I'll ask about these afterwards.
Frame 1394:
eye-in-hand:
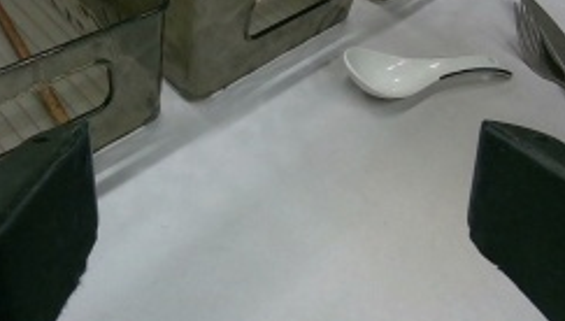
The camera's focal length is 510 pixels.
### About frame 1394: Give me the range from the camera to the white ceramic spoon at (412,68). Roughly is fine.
About 33 cm

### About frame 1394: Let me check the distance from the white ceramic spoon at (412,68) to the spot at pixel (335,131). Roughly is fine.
About 8 cm

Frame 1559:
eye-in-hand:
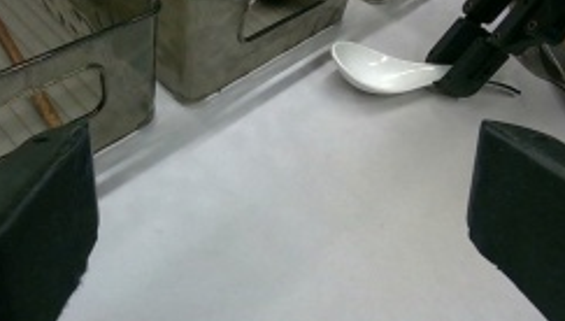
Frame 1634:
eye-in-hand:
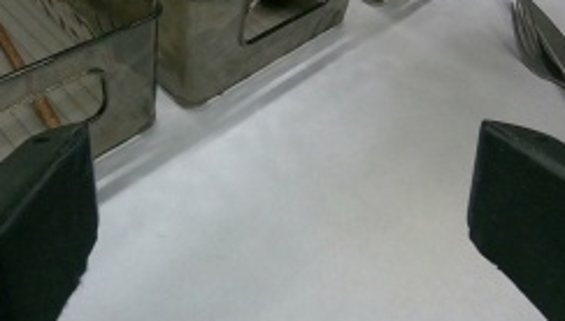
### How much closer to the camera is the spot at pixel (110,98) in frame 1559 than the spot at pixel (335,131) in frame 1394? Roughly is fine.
6 cm

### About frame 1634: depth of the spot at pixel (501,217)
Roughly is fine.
About 9 cm

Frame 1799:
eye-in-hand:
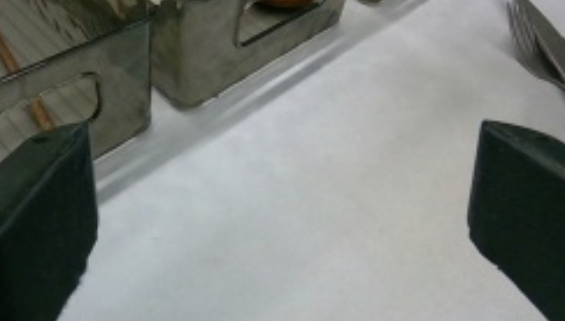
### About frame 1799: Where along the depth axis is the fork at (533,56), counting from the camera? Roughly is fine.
About 37 cm

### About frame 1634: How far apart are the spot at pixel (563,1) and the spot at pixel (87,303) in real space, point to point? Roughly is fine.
About 44 cm

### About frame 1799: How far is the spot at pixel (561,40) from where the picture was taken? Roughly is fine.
About 39 cm

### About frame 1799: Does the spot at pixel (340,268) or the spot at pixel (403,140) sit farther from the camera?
The spot at pixel (403,140)

